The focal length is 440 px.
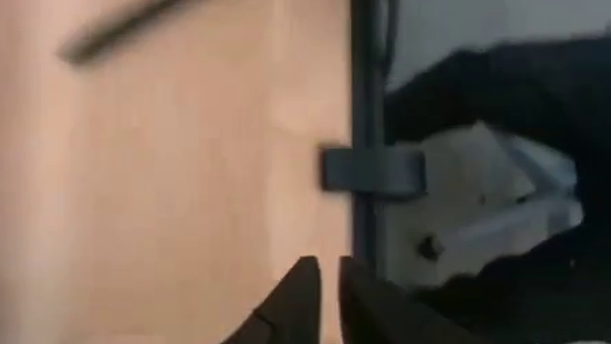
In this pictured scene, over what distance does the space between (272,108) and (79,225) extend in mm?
113

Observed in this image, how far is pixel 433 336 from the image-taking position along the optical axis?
0.065m

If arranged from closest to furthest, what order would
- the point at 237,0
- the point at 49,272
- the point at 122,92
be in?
the point at 49,272 < the point at 122,92 < the point at 237,0

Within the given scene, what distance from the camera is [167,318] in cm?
20.4

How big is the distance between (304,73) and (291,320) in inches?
7.76

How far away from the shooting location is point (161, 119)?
222mm

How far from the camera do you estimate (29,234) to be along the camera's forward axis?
0.194 m

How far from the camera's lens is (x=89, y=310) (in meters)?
0.195

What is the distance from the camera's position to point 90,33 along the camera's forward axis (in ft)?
0.724

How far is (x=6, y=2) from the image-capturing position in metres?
0.212

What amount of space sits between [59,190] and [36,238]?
0.024 metres

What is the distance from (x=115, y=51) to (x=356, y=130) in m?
0.133

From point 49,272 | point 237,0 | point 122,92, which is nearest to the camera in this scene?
point 49,272

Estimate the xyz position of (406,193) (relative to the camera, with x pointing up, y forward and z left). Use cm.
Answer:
(-1.2, 24.8, -5.6)

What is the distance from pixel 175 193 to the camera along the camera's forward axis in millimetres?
217

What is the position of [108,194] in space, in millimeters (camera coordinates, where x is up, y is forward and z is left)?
(-11, 208, 94)

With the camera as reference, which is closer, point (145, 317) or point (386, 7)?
point (145, 317)

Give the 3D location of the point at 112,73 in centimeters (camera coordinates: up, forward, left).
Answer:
(4.9, 22.0, 9.6)

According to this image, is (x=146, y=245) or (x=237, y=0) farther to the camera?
(x=237, y=0)

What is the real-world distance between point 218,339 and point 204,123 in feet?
0.356

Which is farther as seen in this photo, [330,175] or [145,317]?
[330,175]

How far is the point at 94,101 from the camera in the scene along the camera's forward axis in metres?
0.214

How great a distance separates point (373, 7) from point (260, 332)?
0.804 feet
